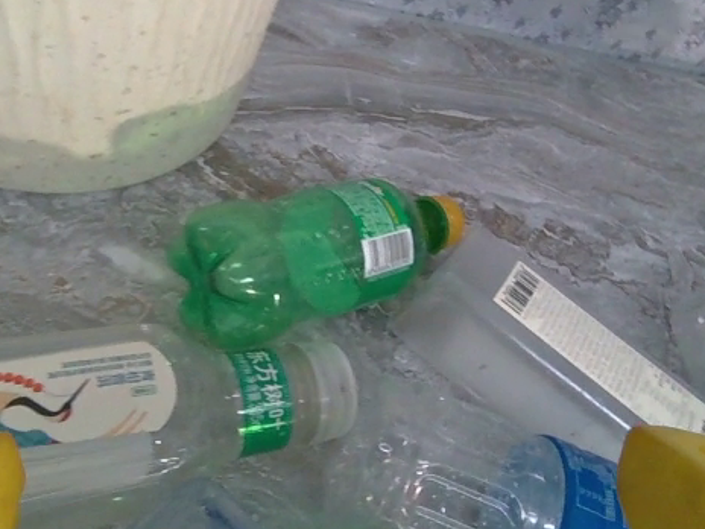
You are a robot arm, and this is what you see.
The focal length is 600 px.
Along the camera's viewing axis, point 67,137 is 230 mm out.
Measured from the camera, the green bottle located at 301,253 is 246 mm away.
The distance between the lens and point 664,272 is 415 mm.
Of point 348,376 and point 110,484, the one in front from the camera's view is point 110,484.
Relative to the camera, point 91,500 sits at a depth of 178 mm.
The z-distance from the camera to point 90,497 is 177 mm.
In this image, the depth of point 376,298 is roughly 280 mm.
